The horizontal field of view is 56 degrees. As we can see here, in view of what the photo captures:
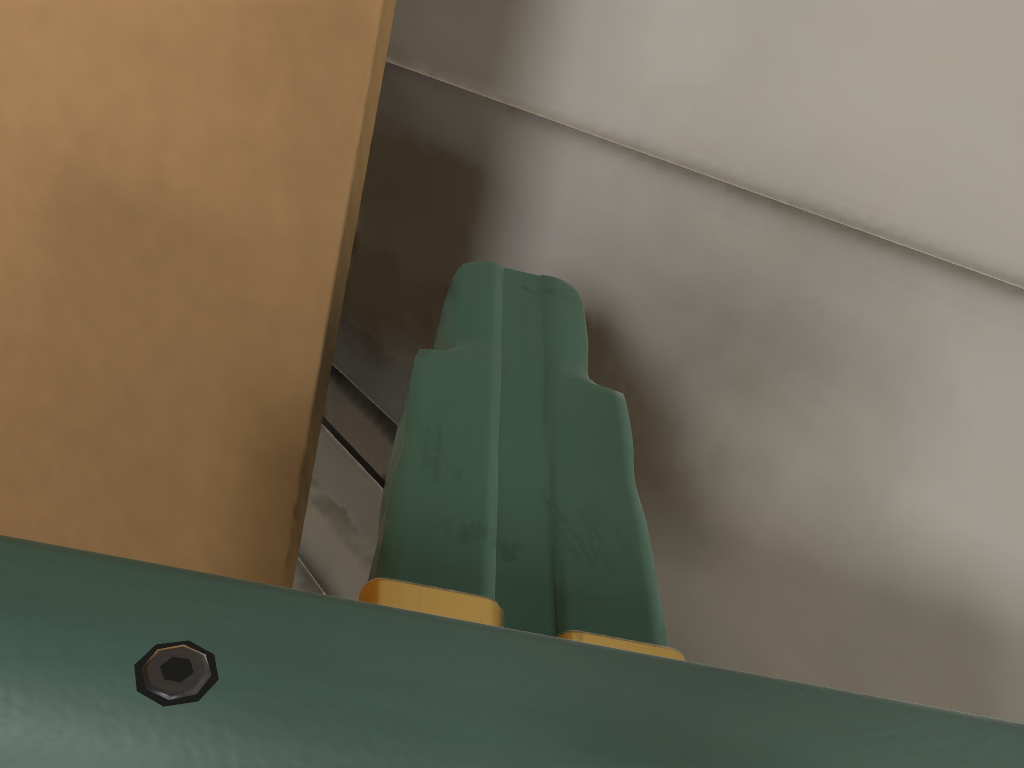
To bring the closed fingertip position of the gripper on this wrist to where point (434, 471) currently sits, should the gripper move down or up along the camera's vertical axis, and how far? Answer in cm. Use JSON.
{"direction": "down", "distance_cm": 1.9}

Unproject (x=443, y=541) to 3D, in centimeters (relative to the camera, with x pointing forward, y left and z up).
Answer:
(9.1, 0.7, -1.5)

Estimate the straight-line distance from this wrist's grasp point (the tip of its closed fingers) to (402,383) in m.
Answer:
0.115

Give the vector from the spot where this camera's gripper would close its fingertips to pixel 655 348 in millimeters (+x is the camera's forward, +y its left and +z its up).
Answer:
(28, -28, -3)

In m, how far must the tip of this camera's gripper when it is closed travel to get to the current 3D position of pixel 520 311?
0.017

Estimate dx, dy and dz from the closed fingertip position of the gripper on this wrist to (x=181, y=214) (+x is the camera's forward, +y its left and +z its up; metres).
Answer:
(-0.016, 0.046, 0.015)

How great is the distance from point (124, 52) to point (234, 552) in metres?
0.074

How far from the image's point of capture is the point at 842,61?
0.134m

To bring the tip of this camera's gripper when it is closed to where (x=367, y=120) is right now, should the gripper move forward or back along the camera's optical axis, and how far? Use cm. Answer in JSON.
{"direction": "back", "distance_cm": 3.0}

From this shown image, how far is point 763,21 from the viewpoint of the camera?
5.68 inches

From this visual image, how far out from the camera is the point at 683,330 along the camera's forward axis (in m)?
0.174

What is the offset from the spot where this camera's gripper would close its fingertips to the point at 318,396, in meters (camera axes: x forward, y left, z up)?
(-0.017, 0.026, -0.011)

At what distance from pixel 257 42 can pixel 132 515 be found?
77mm

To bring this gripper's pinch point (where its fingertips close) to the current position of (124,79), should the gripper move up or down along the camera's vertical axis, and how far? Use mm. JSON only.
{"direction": "up", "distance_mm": 33}

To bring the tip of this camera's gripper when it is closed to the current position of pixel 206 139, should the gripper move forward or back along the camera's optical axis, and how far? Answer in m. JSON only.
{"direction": "back", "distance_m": 0.021}

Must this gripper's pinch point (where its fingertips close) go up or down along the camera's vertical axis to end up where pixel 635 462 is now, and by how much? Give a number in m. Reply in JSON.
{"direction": "down", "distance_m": 0.025}

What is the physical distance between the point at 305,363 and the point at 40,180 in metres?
0.053

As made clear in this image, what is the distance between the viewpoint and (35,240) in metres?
0.150

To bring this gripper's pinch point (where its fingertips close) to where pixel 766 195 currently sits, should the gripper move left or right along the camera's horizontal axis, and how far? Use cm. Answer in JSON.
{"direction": "right", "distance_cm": 4.1}

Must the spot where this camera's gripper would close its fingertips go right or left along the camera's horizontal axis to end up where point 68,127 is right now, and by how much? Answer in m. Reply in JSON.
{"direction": "left", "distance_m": 0.065}
